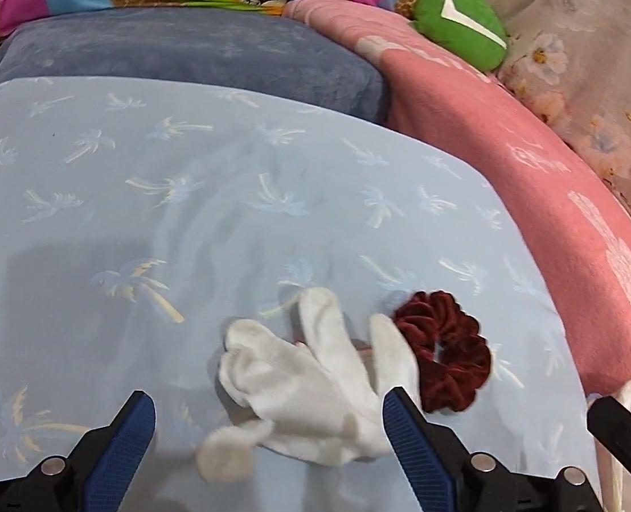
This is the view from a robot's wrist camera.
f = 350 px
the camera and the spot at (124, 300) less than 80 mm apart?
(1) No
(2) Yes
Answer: 1
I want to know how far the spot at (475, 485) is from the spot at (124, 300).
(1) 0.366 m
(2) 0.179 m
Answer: 2
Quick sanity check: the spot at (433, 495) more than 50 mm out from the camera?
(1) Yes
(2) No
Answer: 1
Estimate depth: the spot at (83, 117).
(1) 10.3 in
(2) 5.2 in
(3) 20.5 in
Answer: 1
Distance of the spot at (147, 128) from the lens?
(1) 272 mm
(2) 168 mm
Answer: 1
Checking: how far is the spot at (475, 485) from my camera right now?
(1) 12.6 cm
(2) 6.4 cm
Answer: 2
